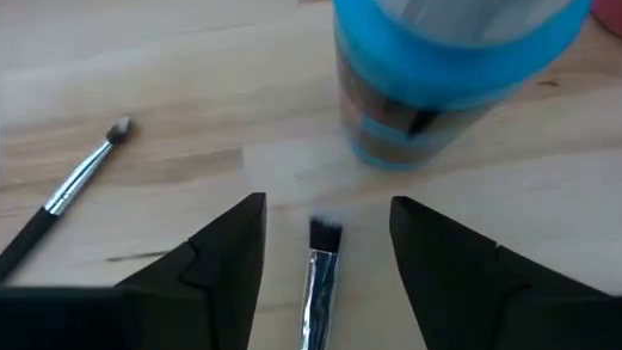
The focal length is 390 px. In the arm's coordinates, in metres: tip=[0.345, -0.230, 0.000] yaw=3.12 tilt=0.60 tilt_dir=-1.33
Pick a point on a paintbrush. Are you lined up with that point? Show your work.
Paintbrush: at (321, 274)
Going straight down, the gripper lands at: (335, 213)
Gap right in the picture ≈ -0.005 m
Gap up in the picture ≈ -0.019 m
Picture right, in the arm's axes = (cos(yaw), sin(yaw)) = (cos(3.12), sin(3.12)) = (-1.000, 0.022)
Picture up, in the arm's axes = (-sin(yaw), cos(yaw)) = (-0.022, -1.000)
Move = gap right * picture right + gap up * picture up = -0.005 * (-1.000, 0.022) + (-0.019) * (-0.022, -1.000) = (0.005, 0.019) m
New position = tip + move = (0.345, -0.230) + (0.005, 0.019) = (0.350, -0.211) m
Distance to move = sqrt(0.005^2 + 0.019^2) = 0.01965 m
Lined up (within 0.02 m)? 0.01965 < 0.02, so yes
